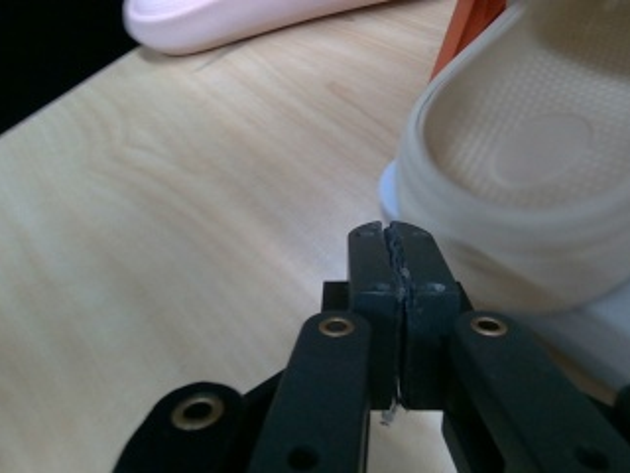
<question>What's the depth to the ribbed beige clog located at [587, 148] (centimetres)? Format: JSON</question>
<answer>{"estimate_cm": 13.1}</answer>
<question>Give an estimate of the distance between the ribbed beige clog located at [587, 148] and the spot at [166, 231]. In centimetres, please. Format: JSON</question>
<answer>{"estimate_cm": 18.5}</answer>
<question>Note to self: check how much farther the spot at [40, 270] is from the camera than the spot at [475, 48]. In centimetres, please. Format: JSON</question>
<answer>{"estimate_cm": 9.0}</answer>
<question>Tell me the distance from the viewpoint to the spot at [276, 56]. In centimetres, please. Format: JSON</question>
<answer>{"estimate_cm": 27.9}</answer>
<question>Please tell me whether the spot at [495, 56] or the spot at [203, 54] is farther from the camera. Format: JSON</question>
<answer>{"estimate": "spot at [203, 54]"}</answer>
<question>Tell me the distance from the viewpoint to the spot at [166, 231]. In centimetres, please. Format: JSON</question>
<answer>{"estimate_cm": 21.8}</answer>
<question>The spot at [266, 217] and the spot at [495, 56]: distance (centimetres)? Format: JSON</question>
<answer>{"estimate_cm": 11.9}</answer>
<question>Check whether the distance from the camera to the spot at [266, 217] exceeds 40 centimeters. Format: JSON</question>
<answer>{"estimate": false}</answer>
